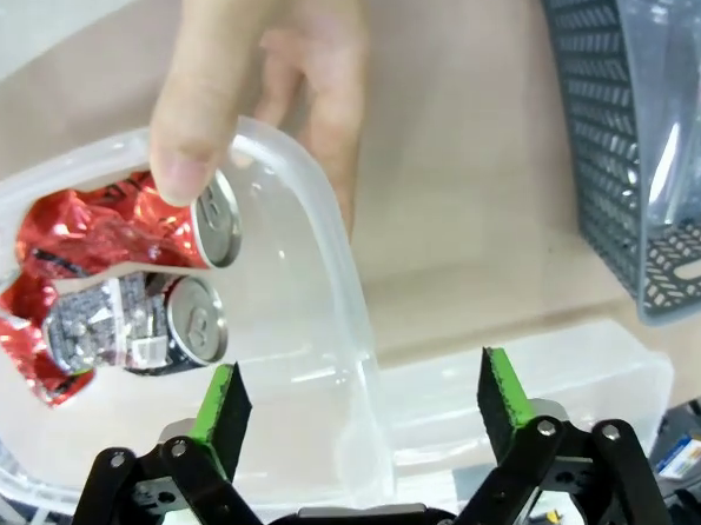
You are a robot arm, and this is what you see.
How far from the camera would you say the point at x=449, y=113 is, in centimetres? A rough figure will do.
31 centimetres

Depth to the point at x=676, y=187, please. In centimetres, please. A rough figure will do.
32 centimetres

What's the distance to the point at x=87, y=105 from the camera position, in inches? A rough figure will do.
12 inches

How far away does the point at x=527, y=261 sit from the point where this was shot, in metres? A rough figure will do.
0.37 metres

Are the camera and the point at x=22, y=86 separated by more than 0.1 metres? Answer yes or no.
Yes

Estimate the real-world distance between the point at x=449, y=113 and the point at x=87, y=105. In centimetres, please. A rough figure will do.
31 centimetres

